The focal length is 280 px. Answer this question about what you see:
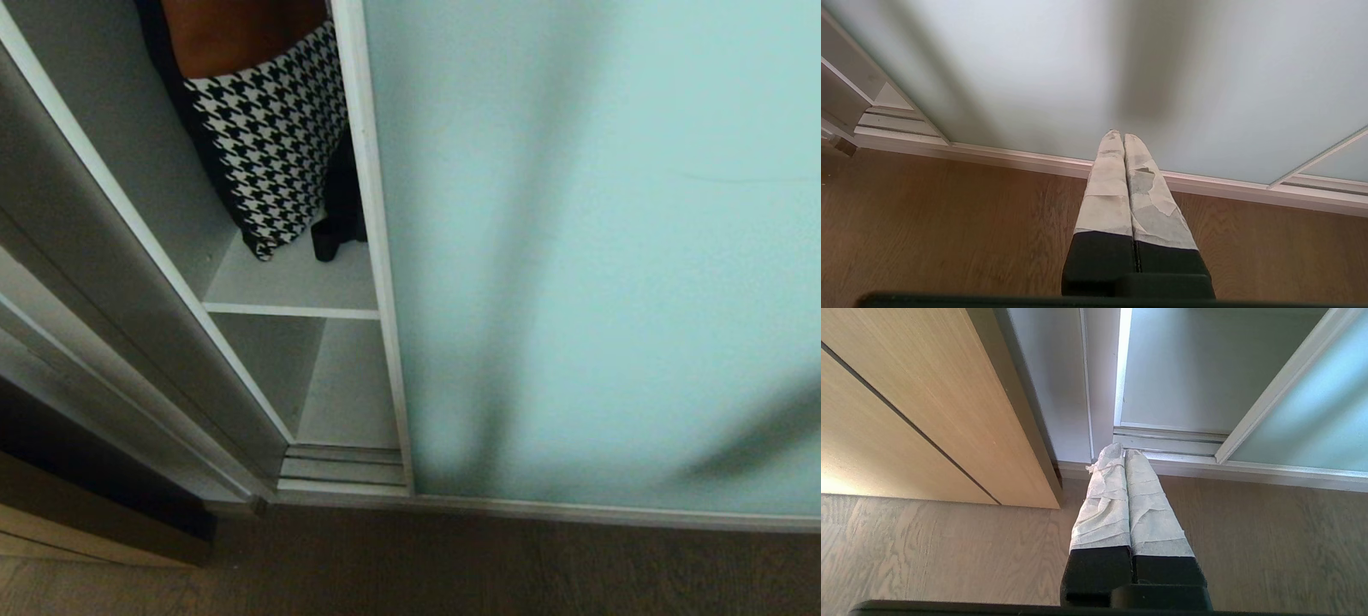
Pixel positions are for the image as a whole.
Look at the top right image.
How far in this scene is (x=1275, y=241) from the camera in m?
0.72

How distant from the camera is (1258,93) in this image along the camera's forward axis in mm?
400

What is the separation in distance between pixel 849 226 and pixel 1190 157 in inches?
34.08

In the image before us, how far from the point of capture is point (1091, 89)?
450 mm

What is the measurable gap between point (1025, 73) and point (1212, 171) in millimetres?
474

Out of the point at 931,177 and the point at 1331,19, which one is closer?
the point at 1331,19

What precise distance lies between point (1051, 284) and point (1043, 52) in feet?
1.77

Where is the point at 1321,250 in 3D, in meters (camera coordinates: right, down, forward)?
(0.603, 0.262, 0.725)

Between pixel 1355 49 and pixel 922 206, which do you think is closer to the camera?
pixel 1355 49

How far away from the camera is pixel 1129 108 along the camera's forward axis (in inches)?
18.76

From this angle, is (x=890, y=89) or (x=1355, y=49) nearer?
(x=1355, y=49)

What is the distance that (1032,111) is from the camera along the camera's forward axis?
53.7cm

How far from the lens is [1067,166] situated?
74.4 centimetres

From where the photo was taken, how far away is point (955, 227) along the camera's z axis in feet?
2.35

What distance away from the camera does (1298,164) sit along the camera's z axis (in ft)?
1.89

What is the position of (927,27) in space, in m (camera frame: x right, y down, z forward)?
(-0.239, -0.178, 0.392)

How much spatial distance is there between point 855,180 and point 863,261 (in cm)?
23.3
